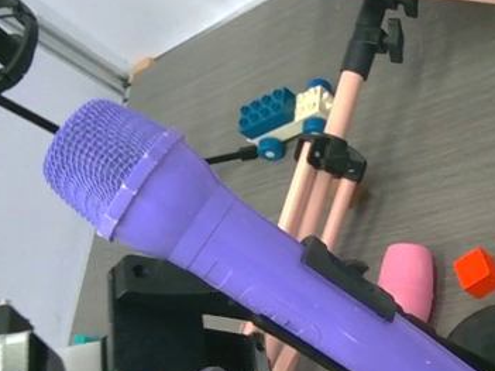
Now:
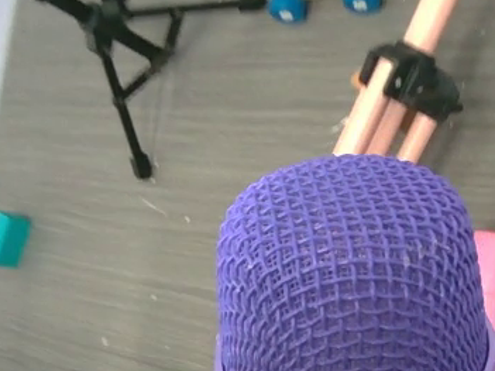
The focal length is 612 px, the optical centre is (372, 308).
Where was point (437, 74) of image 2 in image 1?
[348, 148]
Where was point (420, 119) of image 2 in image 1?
[343, 182]
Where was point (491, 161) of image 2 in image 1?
[407, 210]
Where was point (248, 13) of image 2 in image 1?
[248, 161]
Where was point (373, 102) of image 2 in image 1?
[302, 171]
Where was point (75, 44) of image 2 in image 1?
hidden
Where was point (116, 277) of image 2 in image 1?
hidden
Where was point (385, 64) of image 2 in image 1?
[306, 143]
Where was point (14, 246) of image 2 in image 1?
hidden
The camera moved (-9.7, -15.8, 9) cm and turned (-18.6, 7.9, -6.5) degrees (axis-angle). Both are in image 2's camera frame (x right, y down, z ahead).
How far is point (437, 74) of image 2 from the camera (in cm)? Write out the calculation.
Same point in image 1: (348, 148)
Lens distortion: small
Corrected for the turn = (348, 148) rotated by (18.6, -7.9, 6.5) degrees = (285, -105)
Parallax in y = -105 - 74 = -179 px
Pixels from centre = -105 - 308 = -413 px
Depth = (focal length · move down - pixels from centre · move ahead) / parallax = (612 · (-15.8) - (-413) · 9) / (-179) = (-9669.6 - (-3717)) / (-179) = -5952.6 / (-179) = 33.3 cm
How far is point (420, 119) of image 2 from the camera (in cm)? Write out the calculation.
Same point in image 1: (343, 182)
Lens distortion: small
Corrected for the turn = (343, 182) rotated by (18.6, -7.9, 6.5) degrees = (276, -61)
Parallax in y = -61 - 119 = -180 px
Pixels from centre = -61 - 308 = -369 px
Depth = (focal length · move down - pixels from centre · move ahead) / parallax = (612 · (-15.8) - (-369) · 9) / (-180) = (-9669.6 - (-3321)) / (-180) = -6348.6 / (-180) = 35.3 cm
